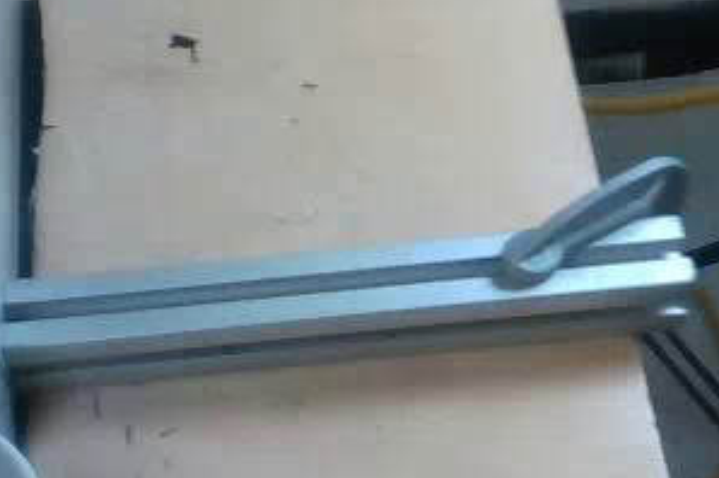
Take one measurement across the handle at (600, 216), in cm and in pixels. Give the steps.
True size ≈ 7.5 cm
Edges: (500, 270), (686, 172)
Apparent size = √((686 − 500)² + (270 − 172)²) = 210 px
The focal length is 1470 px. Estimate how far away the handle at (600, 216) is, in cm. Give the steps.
Depth = focal length × true size ÷ apparent size = 1470 × 7.5 ÷ 210 = 52.5 cm
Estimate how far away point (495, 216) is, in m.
0.565
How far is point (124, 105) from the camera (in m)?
0.612
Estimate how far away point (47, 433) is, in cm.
52.3
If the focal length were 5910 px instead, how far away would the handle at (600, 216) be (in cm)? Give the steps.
Depth = focal length × true size ÷ apparent size = 5910 × 7.5 ÷ 210 = 211.1 cm
